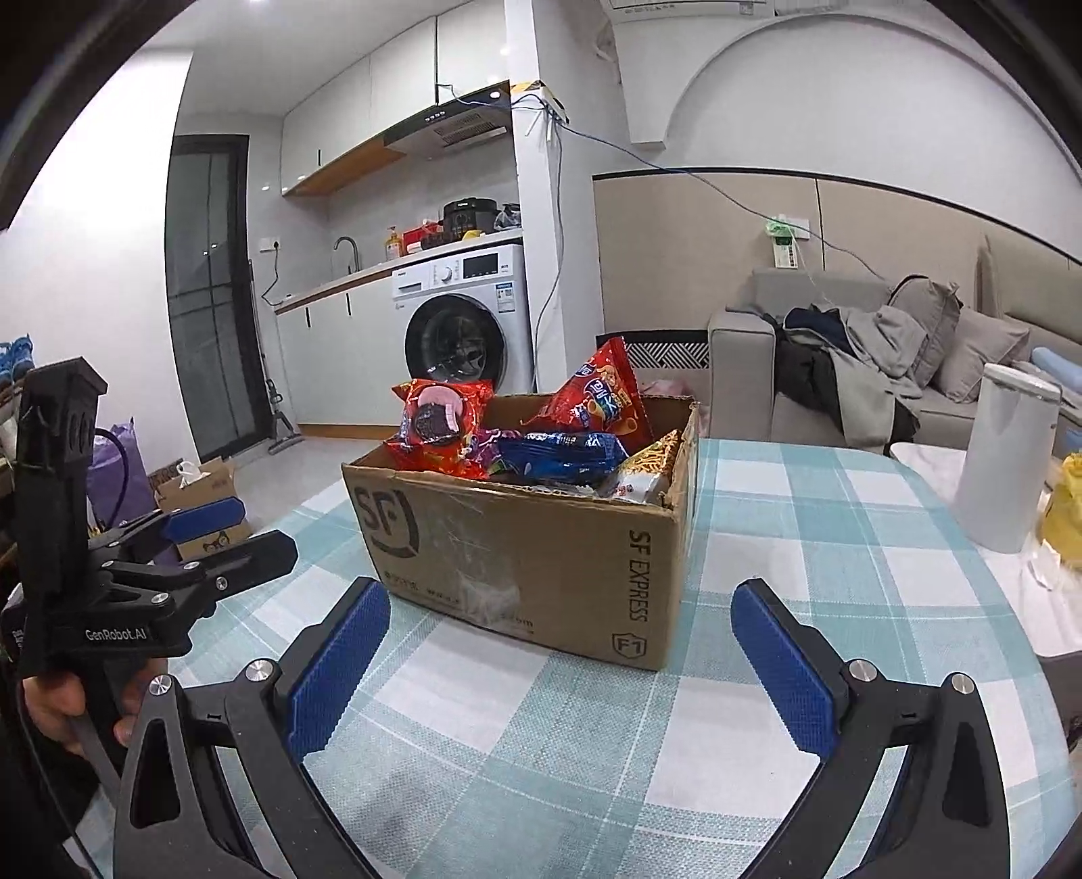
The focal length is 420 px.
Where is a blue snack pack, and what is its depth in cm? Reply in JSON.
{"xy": [576, 459], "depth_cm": 24.6}
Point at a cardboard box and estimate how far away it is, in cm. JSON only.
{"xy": [576, 575], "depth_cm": 20.3}
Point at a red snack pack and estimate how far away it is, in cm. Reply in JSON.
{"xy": [599, 398], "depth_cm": 28.9}
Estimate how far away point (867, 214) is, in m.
1.326
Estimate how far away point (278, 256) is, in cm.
213.0
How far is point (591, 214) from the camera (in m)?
1.797
